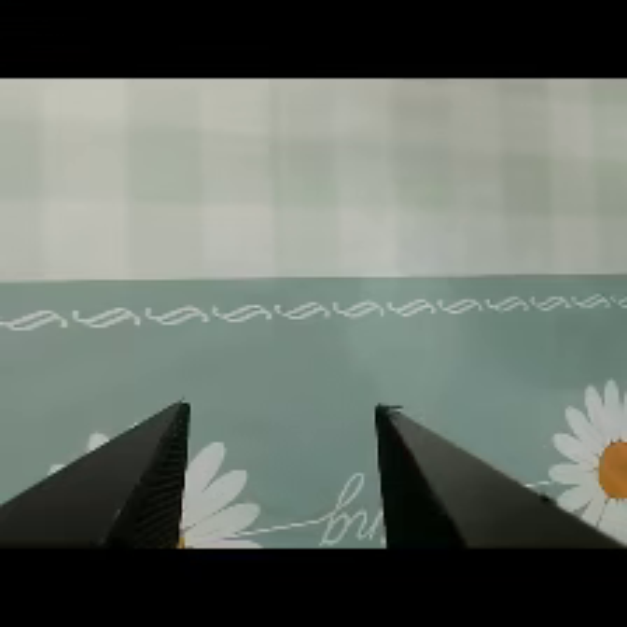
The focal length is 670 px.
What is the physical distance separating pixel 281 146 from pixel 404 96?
0.09m

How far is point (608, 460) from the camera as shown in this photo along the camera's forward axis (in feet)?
1.45

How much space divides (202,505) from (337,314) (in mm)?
125

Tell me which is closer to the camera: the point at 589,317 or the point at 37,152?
the point at 37,152

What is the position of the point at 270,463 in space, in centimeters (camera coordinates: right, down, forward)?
(-1.2, 7.3, 35.3)

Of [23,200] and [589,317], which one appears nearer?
[23,200]

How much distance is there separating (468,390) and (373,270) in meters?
0.09

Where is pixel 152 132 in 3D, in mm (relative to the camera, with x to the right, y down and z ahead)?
(-71, -98, 342)

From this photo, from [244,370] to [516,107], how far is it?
248 millimetres

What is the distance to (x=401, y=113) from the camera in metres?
0.40

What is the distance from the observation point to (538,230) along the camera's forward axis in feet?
1.42

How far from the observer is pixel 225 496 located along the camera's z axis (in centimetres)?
34.2

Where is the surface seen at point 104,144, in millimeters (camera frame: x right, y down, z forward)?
(-93, -89, 333)

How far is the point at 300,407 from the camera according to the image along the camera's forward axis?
36.3 centimetres

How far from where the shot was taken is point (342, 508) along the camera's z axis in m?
0.37

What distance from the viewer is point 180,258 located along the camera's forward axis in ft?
1.13

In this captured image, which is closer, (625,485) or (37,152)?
(37,152)

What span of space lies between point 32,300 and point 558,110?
0.35m

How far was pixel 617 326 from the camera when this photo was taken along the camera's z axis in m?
0.45

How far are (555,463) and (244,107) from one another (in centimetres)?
28.7

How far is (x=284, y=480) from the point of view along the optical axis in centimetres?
35.5
